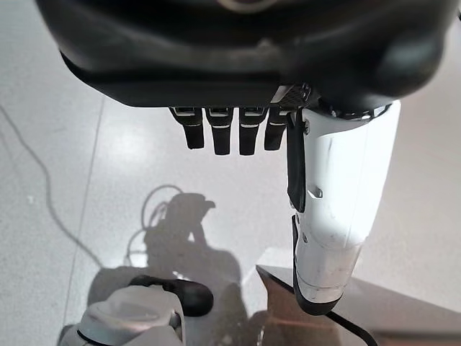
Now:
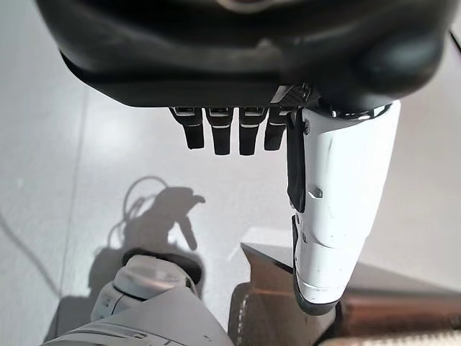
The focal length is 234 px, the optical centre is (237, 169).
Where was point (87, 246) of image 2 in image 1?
[94, 266]
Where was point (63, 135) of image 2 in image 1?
[76, 150]
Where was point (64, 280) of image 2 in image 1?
[69, 305]
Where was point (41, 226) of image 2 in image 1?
[49, 244]
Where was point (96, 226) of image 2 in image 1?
[104, 245]
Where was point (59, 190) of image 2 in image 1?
[69, 207]
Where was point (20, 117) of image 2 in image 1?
[34, 133]
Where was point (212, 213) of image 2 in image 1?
[226, 232]
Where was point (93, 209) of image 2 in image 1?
[102, 227]
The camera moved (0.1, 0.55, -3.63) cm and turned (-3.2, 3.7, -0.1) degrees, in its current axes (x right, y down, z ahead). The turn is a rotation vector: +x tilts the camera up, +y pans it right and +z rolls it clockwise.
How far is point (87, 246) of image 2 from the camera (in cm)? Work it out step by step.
Match in image 1: (94, 266)
Lens distortion: small
Without the rotation = (94, 266) rotated by (3.2, -3.7, 0.1) degrees = (76, 254)
Shift in x = 76 - 87 = -11 px
Pixels from centre = 76 - 237 = -161 px
Depth = (focal length · move right - pixels from centre · move ahead) / shift = (234 · 0.1 - (-161) · (-3.63)) / (-11) = (23.4 - 584.43) / (-11) = -561.03 / (-11) = 51.0 cm
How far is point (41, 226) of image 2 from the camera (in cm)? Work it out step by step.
Match in image 1: (49, 244)
Lens distortion: small
Without the rotation = (49, 244) rotated by (3.2, -3.7, 0.1) degrees = (26, 233)
Shift in x = 26 - 41 = -15 px
Pixels from centre = 26 - 237 = -211 px
Depth = (focal length · move right - pixels from centre · move ahead) / shift = (234 · 0.1 - (-211) · (-3.63)) / (-15) = (23.4 - 765.93) / (-15) = -742.53 / (-15) = 49.5 cm
